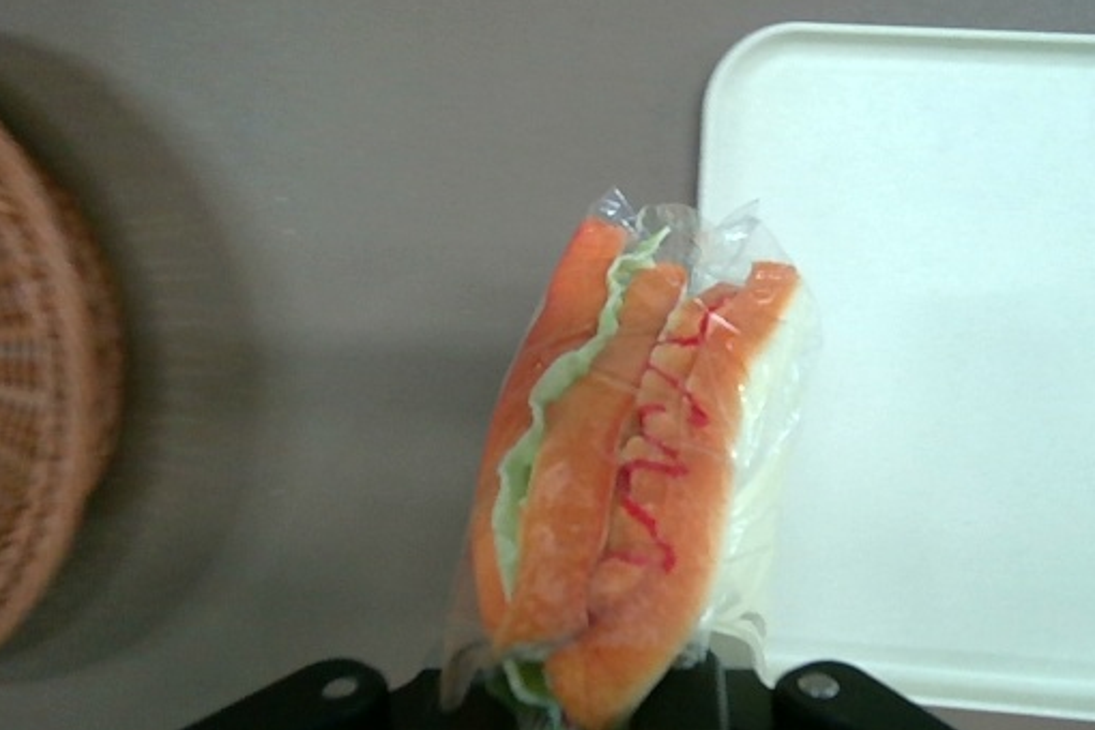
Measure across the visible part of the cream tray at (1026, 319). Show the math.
True span ≈ 27.1 cm
Edge pixels: (1026, 33), (1026, 713)
Apparent span = 713 - 33 = 680 px
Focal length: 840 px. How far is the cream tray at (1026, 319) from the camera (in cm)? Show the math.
Distance = focal length × true span / apparent span = 840 × 27.1 / 680 = 33.5 cm
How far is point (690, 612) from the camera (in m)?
0.109
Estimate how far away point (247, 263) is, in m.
0.353
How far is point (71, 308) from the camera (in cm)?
30.0
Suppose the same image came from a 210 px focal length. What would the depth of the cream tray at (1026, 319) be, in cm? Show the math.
Distance = focal length × true span / apparent span = 210 × 27.1 / 680 = 8.4 cm
